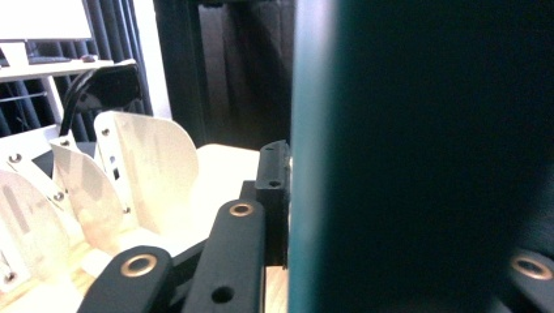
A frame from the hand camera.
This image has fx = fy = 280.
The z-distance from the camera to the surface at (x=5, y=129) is 1.5m.
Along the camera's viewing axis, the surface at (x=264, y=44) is 1.4m out.
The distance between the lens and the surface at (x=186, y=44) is 1.3m.
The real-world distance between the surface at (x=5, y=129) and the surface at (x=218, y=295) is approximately 2.0m.
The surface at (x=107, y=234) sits 0.3m from the camera.
